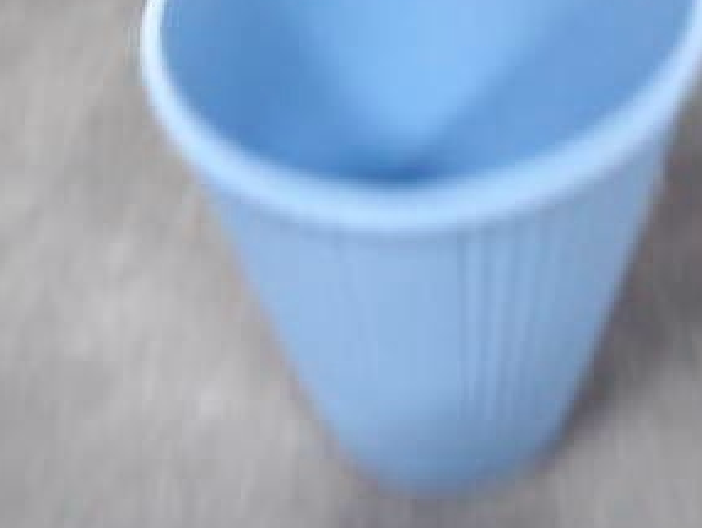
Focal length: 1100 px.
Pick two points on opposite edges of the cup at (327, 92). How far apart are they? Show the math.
Actual size ~ 8.0 cm
Edge pixels: (143, 22), (647, 215)
Size in pixels = sqrt((647 - 143)**2 + (215 - 22)**2) = 540 px
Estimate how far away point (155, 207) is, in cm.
29.1
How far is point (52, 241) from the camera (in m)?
0.291
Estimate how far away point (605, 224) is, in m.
0.156
